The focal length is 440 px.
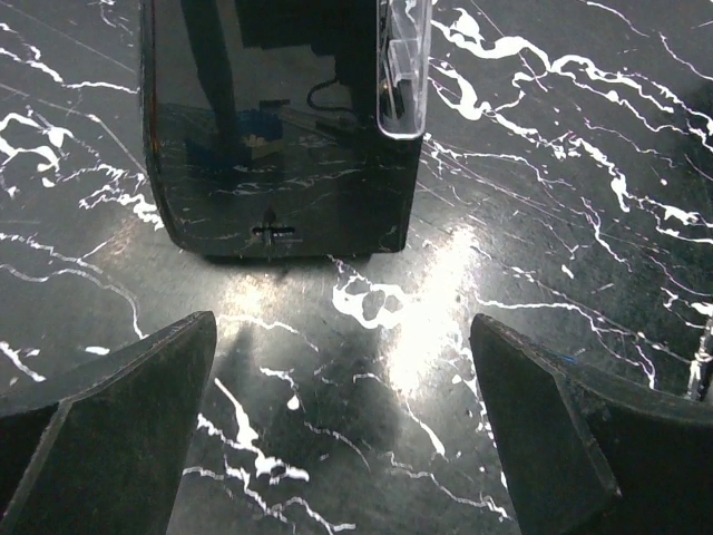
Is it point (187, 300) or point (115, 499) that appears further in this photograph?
point (187, 300)

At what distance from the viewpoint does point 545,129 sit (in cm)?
25.2

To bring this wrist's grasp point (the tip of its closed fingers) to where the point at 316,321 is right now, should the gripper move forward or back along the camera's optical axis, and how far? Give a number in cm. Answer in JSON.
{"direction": "forward", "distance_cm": 7.0}

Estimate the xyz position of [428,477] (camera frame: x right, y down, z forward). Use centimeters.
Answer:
(4.0, 10.2, 21.5)

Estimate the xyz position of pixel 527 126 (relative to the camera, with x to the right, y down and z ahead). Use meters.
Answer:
(0.104, -0.084, 0.251)

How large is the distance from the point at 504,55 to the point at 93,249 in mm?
250

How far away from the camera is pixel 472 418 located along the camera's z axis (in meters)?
0.223

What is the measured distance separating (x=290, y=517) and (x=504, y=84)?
0.259 m

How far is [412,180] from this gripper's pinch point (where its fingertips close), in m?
0.059

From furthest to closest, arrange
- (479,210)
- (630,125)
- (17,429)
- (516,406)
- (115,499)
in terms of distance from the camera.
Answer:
(630,125) → (479,210) → (516,406) → (115,499) → (17,429)

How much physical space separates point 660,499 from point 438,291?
169 mm

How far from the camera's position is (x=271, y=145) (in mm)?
148

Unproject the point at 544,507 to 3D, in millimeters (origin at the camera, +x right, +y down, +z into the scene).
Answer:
(43, 52, 95)

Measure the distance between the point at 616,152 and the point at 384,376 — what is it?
7.52 inches

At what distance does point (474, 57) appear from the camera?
253mm

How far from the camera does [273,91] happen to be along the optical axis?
0.134 metres

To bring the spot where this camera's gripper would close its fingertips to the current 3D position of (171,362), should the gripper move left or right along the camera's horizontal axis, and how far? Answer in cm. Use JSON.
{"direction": "left", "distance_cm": 4.4}

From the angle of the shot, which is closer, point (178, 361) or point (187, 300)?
point (178, 361)

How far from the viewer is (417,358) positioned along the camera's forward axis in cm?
22.3

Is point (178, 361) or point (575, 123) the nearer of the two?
point (178, 361)

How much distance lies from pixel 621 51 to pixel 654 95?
34 millimetres

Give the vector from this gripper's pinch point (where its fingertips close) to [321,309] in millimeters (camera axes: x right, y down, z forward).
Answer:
(-12, 1, 71)

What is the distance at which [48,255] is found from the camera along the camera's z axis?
20.6 cm

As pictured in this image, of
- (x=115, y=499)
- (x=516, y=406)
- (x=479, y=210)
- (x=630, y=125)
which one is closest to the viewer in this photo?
(x=115, y=499)

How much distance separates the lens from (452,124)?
245 millimetres

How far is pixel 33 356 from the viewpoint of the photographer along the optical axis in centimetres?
19.9

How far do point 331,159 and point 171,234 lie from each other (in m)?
0.076
